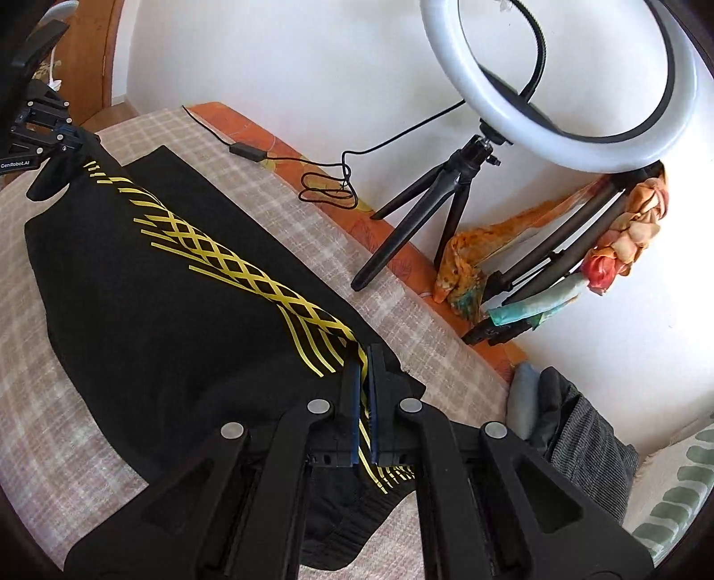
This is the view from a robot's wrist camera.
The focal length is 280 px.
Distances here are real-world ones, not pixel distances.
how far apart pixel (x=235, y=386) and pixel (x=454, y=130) Around 35.0 cm.
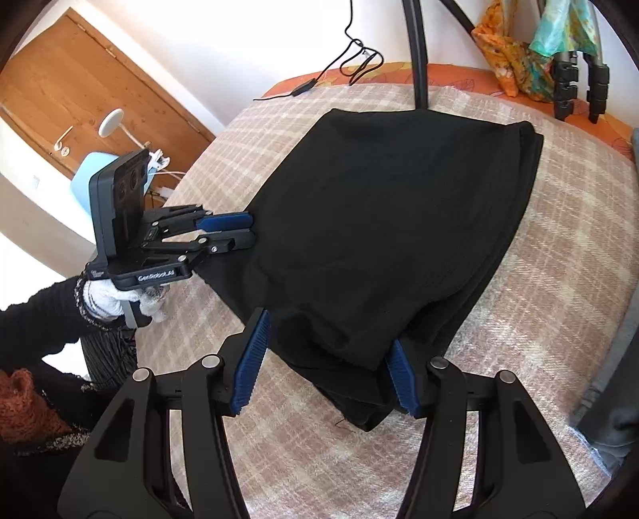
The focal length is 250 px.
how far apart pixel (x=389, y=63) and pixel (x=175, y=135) Around 165.7 cm.
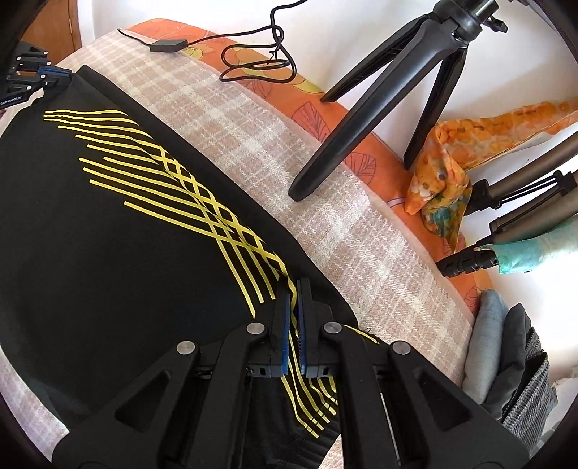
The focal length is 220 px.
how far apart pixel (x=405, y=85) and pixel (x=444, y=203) Around 11.6 cm.
